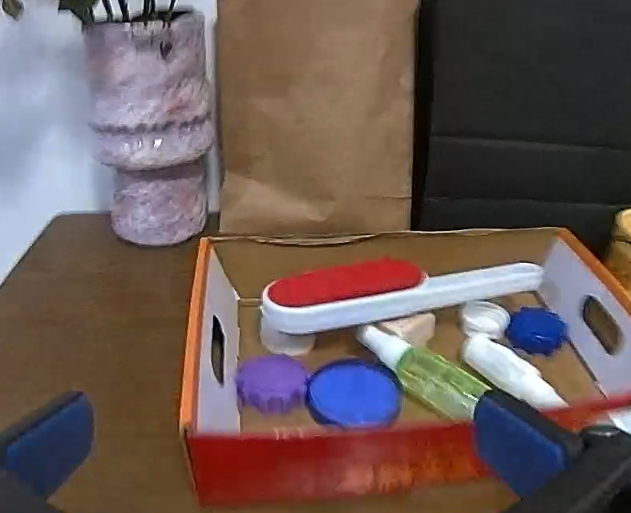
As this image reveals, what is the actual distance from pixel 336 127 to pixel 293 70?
74mm

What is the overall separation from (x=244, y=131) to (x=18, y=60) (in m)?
0.301

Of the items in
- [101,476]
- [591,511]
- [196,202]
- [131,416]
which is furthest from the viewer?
[196,202]

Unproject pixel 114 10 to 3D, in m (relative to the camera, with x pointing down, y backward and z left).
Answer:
(-0.252, -0.553, 0.204)

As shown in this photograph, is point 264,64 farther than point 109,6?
Yes

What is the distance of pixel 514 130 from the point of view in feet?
1.861

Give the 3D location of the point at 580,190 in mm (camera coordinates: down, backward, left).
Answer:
(-69, -591, -283)

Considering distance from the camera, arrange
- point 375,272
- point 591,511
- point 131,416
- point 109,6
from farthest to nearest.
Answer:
point 109,6 → point 375,272 → point 131,416 → point 591,511

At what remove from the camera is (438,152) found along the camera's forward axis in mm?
580

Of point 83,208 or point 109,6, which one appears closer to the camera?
point 109,6

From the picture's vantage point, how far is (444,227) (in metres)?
0.615

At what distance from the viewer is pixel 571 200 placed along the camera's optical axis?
1.959 feet

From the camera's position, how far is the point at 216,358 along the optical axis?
405 mm

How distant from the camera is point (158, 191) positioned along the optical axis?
1.968 feet

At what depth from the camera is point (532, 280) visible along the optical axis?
0.480 meters

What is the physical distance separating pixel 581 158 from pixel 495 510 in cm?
38.8

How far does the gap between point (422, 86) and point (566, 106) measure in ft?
0.489

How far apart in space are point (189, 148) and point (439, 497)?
0.403m

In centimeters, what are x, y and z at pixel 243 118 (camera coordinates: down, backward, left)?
(-14.7, -62.3, 7.6)

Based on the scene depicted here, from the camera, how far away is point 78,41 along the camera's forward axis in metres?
0.628

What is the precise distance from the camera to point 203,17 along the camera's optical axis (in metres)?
0.555

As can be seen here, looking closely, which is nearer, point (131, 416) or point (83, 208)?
point (131, 416)

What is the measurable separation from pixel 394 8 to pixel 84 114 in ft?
1.249
